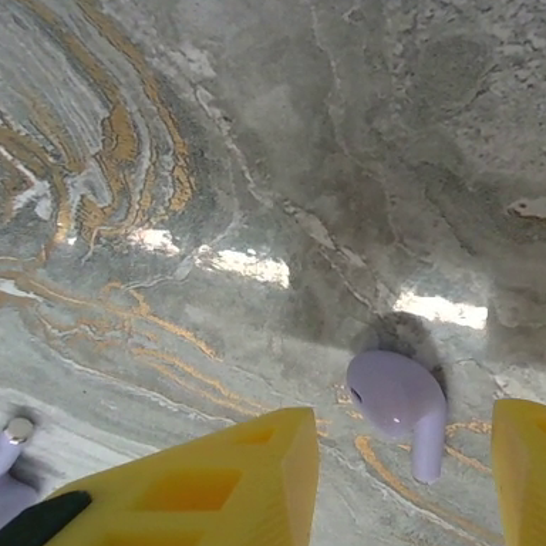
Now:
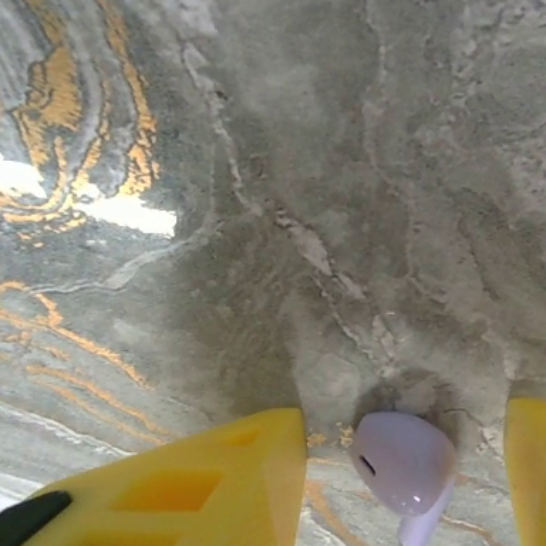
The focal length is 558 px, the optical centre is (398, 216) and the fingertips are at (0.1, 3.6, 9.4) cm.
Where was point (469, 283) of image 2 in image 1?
[448, 242]
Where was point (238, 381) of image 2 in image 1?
[283, 348]
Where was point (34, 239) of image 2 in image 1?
[122, 247]
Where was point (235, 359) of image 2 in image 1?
[277, 329]
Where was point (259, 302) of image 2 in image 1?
[285, 278]
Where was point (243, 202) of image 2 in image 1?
[258, 198]
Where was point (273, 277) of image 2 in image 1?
[292, 256]
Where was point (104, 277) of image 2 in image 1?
[172, 271]
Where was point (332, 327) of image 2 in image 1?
[345, 294]
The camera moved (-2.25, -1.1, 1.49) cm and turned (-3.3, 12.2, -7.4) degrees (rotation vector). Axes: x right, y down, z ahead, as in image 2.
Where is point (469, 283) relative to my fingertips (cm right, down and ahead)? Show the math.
Match in image 1: (448, 242)
Lens distortion: small
Corrected for the turn = (448, 242) rotated by (3.3, -12.2, 7.4) degrees = (327, 208)
Disparity in x = 327 − 469 = -142 px
Pixels from centre = 327 − 398 = -71 px
Depth = (focal length × move right − pixels from centre × move ahead) ÷ disparity = (558 × (-2.25) − (-71) × 1.49) ÷ (-142) = (-1255.5 − (-105.79)) ÷ (-142) = -1149.71 ÷ (-142) = 8.1 cm
Right of the camera = (x − centre x) × depth ÷ focal length = (469 − 398) × 8.1 ÷ 558 = 1.0 cm
Down from the camera = (y − centre y) × depth ÷ focal length = (283 − 216) × 8.1 ÷ 558 = 1.0 cm
From the fingertips = (right, down, depth) − fingertips = (1.0, 1.0, 8.1) − (0.1, 3.6, 9.4) = (0.9, -2.6, -1.3) cm
Would the fingertips close on that exact spot? no
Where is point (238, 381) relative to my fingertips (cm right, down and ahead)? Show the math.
Match in image 1: (283, 348)
Lens distortion: small
Corrected for the turn = (283, 348) rotated by (3.3, -12.2, 7.4) degrees = (138, 298)
Disparity in x = 138 − 238 = -100 px
Pixels from centre = 138 − 398 = -260 px
Depth = (focal length × move right − pixels from centre × move ahead) ÷ disparity = (558 × (-2.25) − (-260) × 1.49) ÷ (-100) = (-1255.5 − (-387.4)) ÷ (-100) = -868.1 ÷ (-100) = 8.7 cm
Right of the camera = (x − centre x) × depth ÷ focal length = (238 − 398) × 8.7 ÷ 558 = -2.5 cm
Down from the camera = (y − centre y) × depth ÷ focal length = (381 − 216) × 8.7 ÷ 558 = 2.6 cm
From the fingertips = (right, down, depth) − fingertips = (-2.5, 2.6, 8.7) − (0.1, 3.6, 9.4) = (-2.6, -1.0, -0.7) cm
Would the fingertips close on that exact spot? maybe
